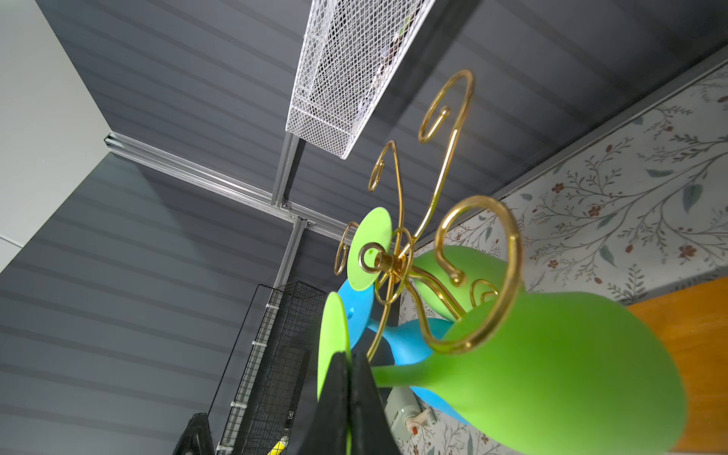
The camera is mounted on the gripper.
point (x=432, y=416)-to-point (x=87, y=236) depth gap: 4 inches
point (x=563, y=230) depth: 16 inches
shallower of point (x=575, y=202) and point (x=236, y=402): Point (x=575, y=202)
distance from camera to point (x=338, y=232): 34 inches
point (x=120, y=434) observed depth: 20 inches
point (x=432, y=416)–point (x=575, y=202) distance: 18 inches
